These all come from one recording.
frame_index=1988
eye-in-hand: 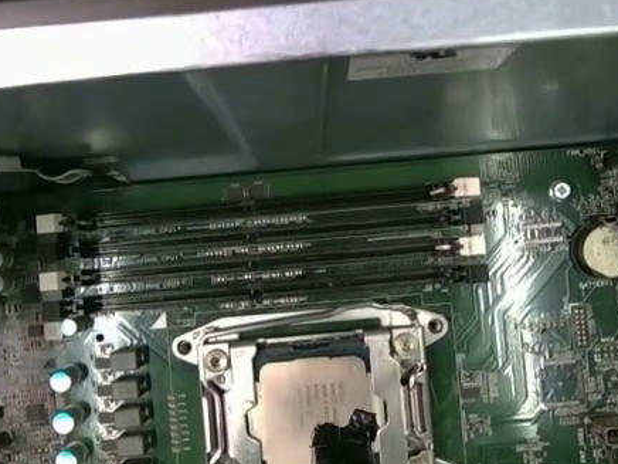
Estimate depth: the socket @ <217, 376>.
about 8.4 inches

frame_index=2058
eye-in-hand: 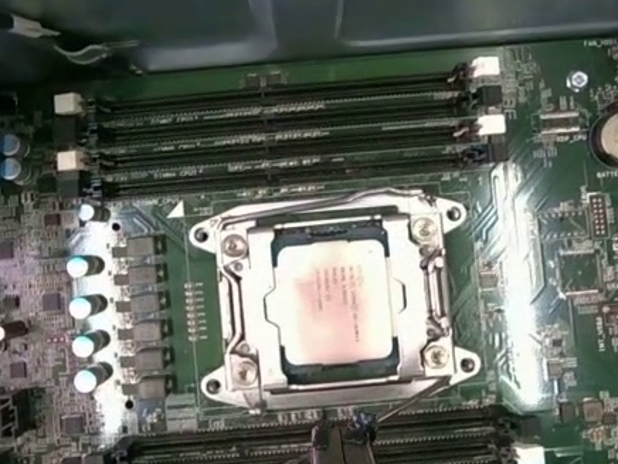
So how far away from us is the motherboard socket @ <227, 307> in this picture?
about 8.3 inches

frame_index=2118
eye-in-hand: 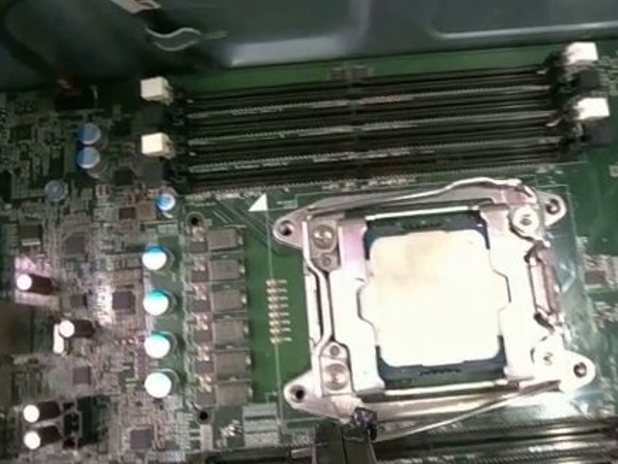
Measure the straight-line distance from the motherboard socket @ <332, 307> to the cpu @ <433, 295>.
about 1.3 inches

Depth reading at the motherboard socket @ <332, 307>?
about 7.5 inches

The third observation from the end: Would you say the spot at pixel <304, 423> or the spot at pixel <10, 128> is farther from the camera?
the spot at pixel <304, 423>

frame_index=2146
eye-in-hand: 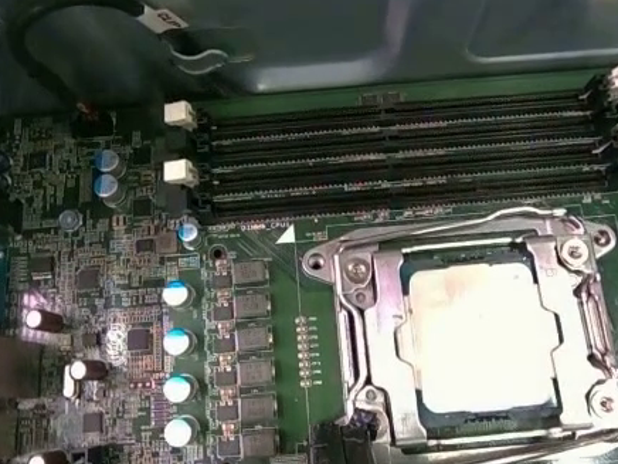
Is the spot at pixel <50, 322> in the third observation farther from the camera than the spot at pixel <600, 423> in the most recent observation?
yes

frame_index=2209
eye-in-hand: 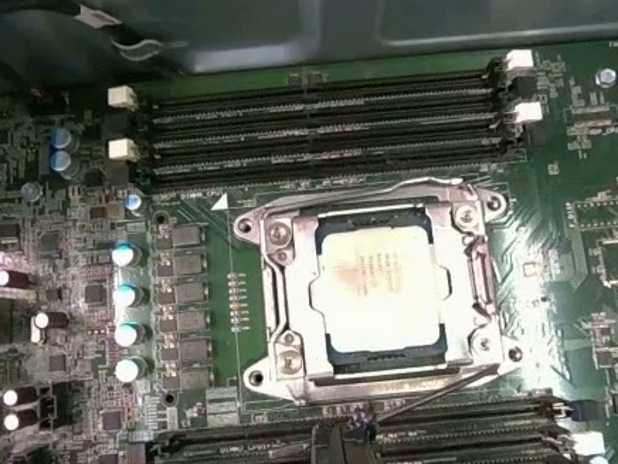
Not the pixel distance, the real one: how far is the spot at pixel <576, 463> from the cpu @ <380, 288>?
about 3.4 inches

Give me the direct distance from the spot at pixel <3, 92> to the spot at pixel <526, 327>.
about 8.9 inches

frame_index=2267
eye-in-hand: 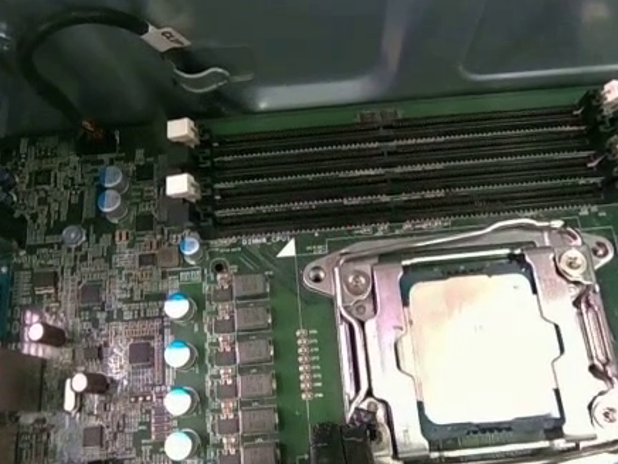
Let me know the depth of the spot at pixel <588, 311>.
about 7.0 inches

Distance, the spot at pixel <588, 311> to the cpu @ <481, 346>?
about 1.5 inches

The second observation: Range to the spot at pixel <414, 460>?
about 8.2 inches

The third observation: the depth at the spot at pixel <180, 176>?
about 7.5 inches

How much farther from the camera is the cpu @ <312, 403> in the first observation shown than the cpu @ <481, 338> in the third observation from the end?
1.3 inches

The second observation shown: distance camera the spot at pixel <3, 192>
about 8.5 inches

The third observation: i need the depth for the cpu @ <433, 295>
about 7.4 inches

